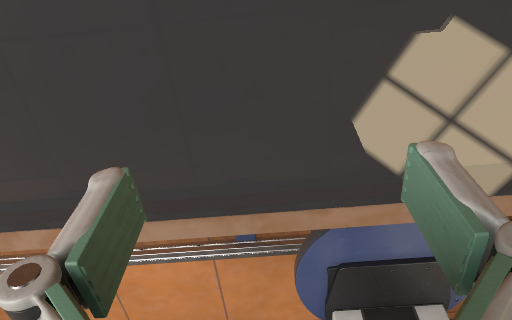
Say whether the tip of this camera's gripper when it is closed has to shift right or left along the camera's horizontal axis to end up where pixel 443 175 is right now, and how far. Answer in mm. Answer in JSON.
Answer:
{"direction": "right", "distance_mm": 50}

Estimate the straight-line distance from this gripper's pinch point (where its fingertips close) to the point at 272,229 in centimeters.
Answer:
36.2

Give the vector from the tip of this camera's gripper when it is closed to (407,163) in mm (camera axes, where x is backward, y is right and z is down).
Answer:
(8, 47, -7)

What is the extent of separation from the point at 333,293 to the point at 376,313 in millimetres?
120

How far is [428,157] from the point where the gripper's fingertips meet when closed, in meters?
0.05

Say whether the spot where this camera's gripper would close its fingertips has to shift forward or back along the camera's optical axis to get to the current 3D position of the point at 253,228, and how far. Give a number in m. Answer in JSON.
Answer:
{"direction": "forward", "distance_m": 0.351}

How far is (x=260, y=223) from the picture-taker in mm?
482

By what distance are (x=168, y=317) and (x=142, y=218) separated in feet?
4.47

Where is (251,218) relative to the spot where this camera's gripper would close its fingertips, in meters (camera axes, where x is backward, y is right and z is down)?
(-0.341, -0.011, 0.067)

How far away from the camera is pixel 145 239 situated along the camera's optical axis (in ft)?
1.63

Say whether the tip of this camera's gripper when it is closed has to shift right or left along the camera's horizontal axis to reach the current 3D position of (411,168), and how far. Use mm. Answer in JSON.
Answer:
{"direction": "right", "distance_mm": 48}

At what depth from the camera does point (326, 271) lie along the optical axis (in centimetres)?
85.7

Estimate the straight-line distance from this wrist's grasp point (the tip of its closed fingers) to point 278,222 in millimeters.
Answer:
354

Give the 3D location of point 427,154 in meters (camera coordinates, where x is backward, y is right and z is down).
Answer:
(-0.118, 0.054, -0.002)

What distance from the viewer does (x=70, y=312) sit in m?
0.08

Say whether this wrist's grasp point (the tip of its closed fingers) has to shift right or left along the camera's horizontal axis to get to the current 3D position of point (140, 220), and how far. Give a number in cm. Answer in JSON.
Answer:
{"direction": "left", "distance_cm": 4.7}

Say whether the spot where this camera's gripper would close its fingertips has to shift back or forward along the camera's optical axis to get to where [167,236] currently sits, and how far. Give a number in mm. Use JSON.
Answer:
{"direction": "forward", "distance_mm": 359}

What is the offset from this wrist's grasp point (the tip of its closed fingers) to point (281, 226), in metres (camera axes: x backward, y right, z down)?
(-0.349, 0.029, 0.079)

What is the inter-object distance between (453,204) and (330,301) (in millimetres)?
867

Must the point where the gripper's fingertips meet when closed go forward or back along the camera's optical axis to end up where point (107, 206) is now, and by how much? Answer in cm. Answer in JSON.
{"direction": "back", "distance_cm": 2.2}
